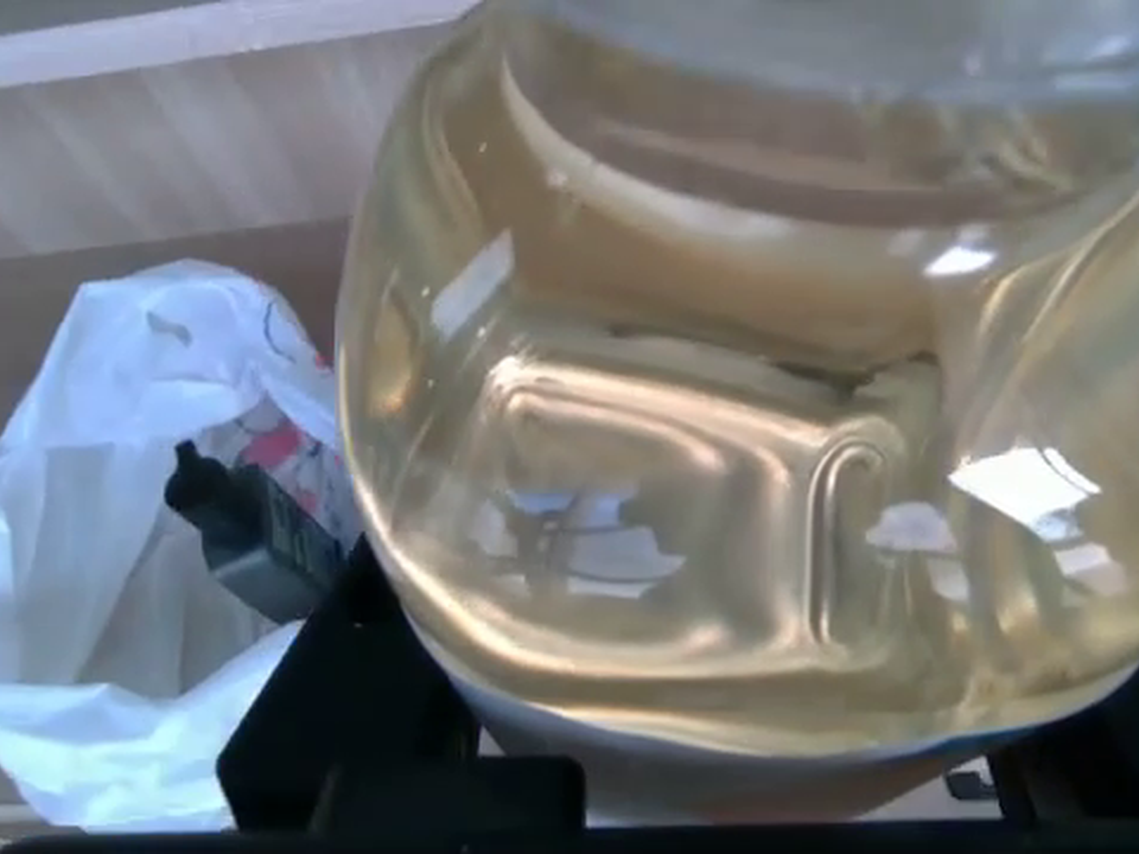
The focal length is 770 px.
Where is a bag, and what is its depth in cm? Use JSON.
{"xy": [107, 655], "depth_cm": 47.3}
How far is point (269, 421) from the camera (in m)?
0.56
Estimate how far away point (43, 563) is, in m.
0.48
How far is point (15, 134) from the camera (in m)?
0.62
